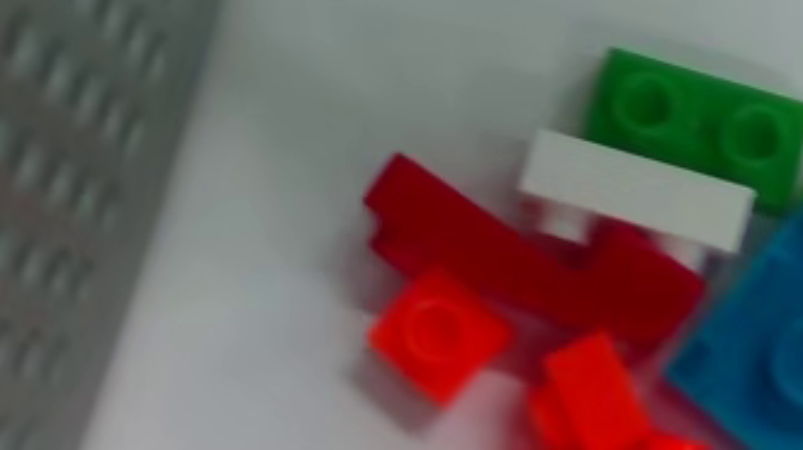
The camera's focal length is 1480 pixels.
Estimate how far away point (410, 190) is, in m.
0.212
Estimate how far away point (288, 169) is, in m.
0.227
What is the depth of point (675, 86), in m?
0.216
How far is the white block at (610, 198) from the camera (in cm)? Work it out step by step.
Actual size ≈ 3.1 cm
Edge pixels: (525, 174), (740, 235)
Apparent size = √((740 − 525)² + (235 − 174)²) = 223 px
Distance from the camera = focal length × actual size ÷ apparent size = 1480 × 3.1 ÷ 223 = 20.6 cm
